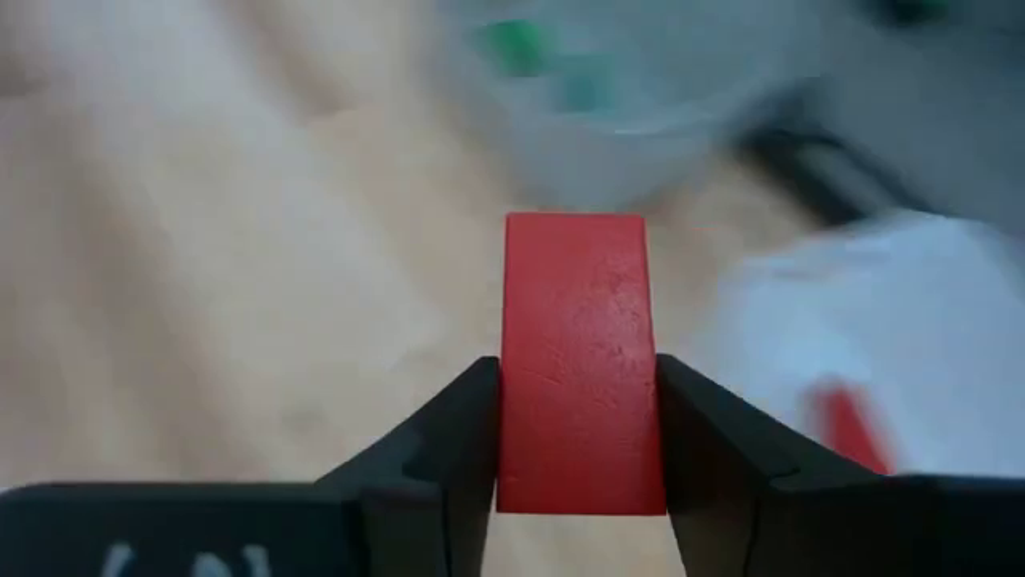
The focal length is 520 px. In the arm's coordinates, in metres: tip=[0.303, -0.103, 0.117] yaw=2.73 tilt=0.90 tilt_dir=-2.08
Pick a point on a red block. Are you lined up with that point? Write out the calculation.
Red block: at (578, 449)
Spot straight below the gripper: (568, 377)
Offset right in the image ~ -0.001 m
Offset up in the image ~ -0.017 m
Image right, in the arm's axes = (cos(yaw), sin(yaw)) = (cos(2.73), sin(2.73)) = (-0.916, 0.400)
Image up, in the arm's axes = (-sin(yaw), cos(yaw)) = (-0.400, -0.916)
Move = offset right * image right + offset up * image up = -0.001 * (-0.916, 0.400) + (-0.017) * (-0.400, -0.916) = (0.008, 0.015) m
Target = tip + move = (0.303, -0.103) + (0.008, 0.015) = (0.311, -0.088) m
Distance to move = sqrt(0.008**2 + 0.015**2) = 0.017 m
Lined up (within 0.02 m)? 0.017 < 0.02, so yes
